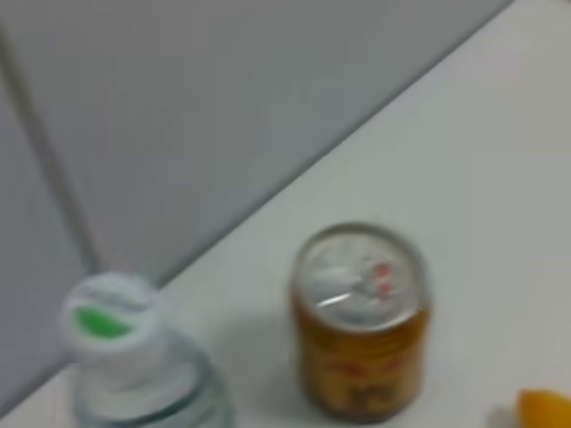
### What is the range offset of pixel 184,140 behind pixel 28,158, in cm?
7.8cm

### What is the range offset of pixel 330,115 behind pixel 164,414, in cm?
25.2cm

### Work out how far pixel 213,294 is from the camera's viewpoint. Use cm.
52.7cm

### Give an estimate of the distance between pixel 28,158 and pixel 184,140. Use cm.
9.6cm

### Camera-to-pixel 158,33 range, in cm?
42.6cm

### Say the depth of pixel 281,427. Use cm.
46.8cm

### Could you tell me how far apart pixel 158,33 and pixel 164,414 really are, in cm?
17.1cm

